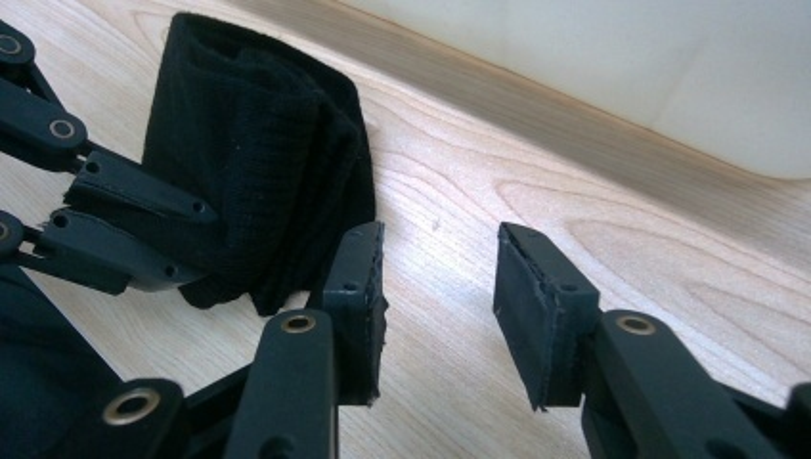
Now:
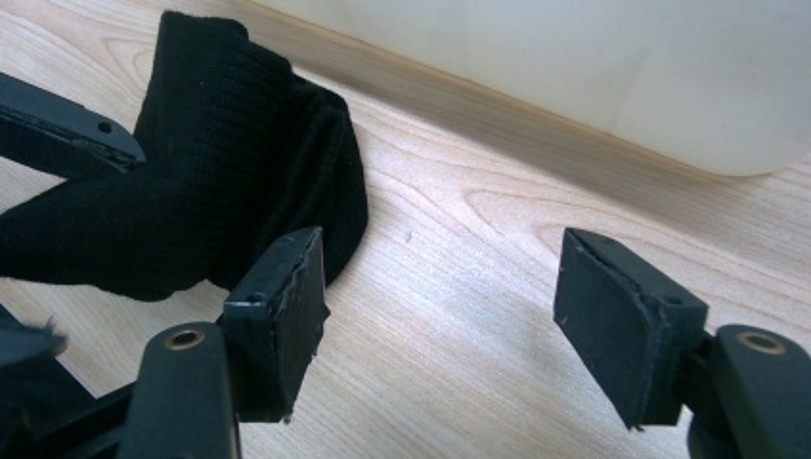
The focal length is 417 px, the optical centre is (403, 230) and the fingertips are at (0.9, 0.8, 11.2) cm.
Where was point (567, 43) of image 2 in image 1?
[616, 31]
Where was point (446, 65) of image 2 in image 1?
[482, 52]
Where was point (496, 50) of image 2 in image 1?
[537, 37]
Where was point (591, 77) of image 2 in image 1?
[639, 69]
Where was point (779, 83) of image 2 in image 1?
out of view
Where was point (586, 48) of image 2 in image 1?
[637, 38]
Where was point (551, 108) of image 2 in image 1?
[591, 100]
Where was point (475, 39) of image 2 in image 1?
[516, 25]
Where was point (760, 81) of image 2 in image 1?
out of view
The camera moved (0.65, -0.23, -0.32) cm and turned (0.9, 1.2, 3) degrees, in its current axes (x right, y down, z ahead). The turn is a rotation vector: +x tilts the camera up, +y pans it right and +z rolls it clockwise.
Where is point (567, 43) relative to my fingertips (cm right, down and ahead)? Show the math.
Same point in image 1: (616, 31)
Lens distortion: small
Without the rotation = (616, 31) rotated by (-0.9, -1.2, -3) degrees = (593, 31)
Disparity in x = 593 − 567 = 26 px
Pixels from centre = 593 − 403 = 190 px
Depth = (focal length × move right − pixels from centre × move ahead) ÷ disparity = (417 × 0.65 − 190 × (-0.32)) ÷ 26 = (271.05 − (-60.8)) ÷ 26 = 331.85 ÷ 26 = 12.8 cm
Right of the camera = (x − centre x) × depth ÷ focal length = (567 − 403) × 12.8 ÷ 417 = 5.0 cm
Down from the camera = (y − centre y) × depth ÷ focal length = (43 − 230) × 12.8 ÷ 417 = -5.7 cm
From the fingertips = (right, down, depth) − fingertips = (5.0, -5.7, 12.8) − (0.9, 0.8, 11.2) = (4.1, -6.5, 1.6) cm
Would closing now pinch that exact spot? no
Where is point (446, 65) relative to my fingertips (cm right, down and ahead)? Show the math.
Same point in image 1: (482, 52)
Lens distortion: small
Without the rotation = (482, 52) rotated by (-0.9, -1.2, -3) degrees = (463, 57)
Disparity in x = 463 − 446 = 17 px
Pixels from centre = 463 − 403 = 60 px
Depth = (focal length × move right − pixels from centre × move ahead) ÷ disparity = (417 × 0.65 − 60 × (-0.32)) ÷ 17 = (271.05 − (-19.2)) ÷ 17 = 290.25 ÷ 17 = 17.1 cm
Right of the camera = (x − centre x) × depth ÷ focal length = (446 − 403) × 17.1 ÷ 417 = 1.8 cm
Down from the camera = (y − centre y) × depth ÷ focal length = (65 − 230) × 17.1 ÷ 417 = -6.8 cm
From the fingertips = (right, down, depth) − fingertips = (1.8, -6.8, 17.1) − (0.9, 0.8, 11.2) = (0.9, -7.6, 5.9) cm
Would closing now pinch that exact spot? no
